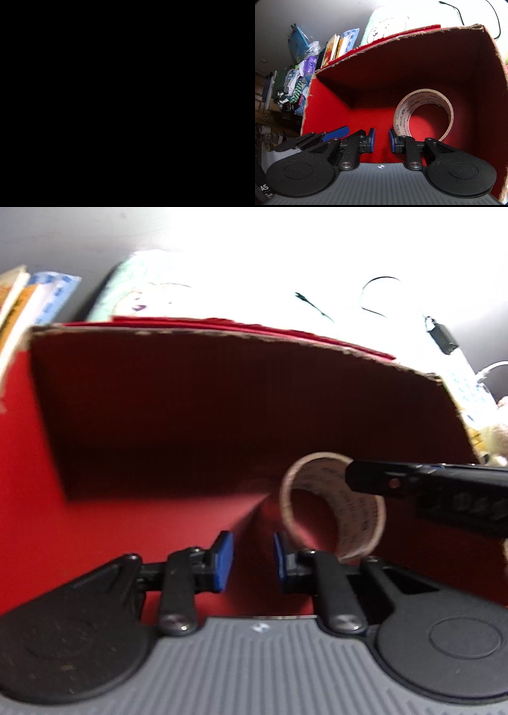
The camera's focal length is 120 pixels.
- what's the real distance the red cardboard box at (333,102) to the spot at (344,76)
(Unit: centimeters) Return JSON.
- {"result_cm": 7.6}
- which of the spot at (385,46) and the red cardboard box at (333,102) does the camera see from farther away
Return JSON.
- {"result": "red cardboard box at (333,102)"}
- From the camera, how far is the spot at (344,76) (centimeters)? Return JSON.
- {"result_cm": 22.2}
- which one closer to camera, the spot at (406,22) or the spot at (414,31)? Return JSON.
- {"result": "spot at (414,31)"}
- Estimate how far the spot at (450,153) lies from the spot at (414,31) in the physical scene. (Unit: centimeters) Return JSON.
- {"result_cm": 12.2}
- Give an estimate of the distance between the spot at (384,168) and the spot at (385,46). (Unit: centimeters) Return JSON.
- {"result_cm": 13.0}
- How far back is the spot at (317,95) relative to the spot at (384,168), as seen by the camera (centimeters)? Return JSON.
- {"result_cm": 17.0}
